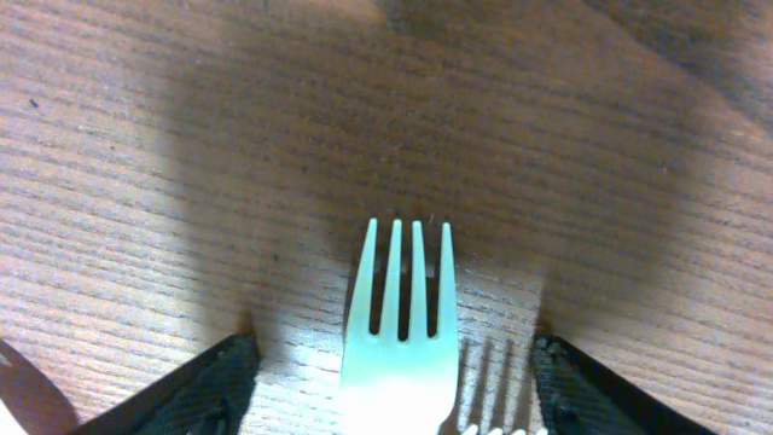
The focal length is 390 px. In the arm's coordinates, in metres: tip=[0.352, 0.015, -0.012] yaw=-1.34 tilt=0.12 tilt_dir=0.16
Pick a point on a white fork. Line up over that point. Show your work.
White fork: at (399, 373)
Where the gripper would land: (386, 357)
Gap right in the image ≈ 0.003 m
Gap up in the image ≈ 0.004 m
Image right, in the arm's axes = (cos(yaw), sin(yaw)) = (cos(-1.34), sin(-1.34)) = (0.229, -0.973)
Image up, in the arm's axes = (-sin(yaw), cos(yaw)) = (0.973, 0.229)
Move = gap right × image right + gap up × image up = 0.003 × (0.229, -0.973) + 0.004 × (0.973, 0.229) = (0.005, -0.002) m
New position = tip + move = (0.352, 0.015) + (0.005, -0.002) = (0.357, 0.013) m
Length of the move = √(0.005² + (-0.002)²) = 0.005 m
Lined up already (within 0.02 m)? 0.005 < 0.02, so yes
